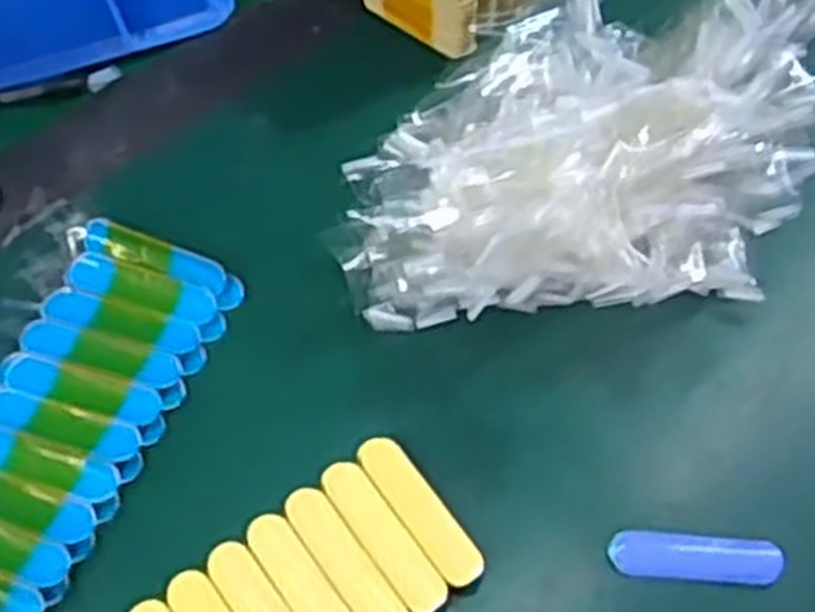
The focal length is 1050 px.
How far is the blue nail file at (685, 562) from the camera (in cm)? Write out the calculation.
Endpoints: (606, 551), (785, 564)
True span: about 6.4 cm
Span in pixels = sqrt((785 - 606)^2 + (564 - 551)^2) = 179 px
Depth = focal length * true span / span in pixels = 1050 * 6.4 / 179 = 37.5 cm
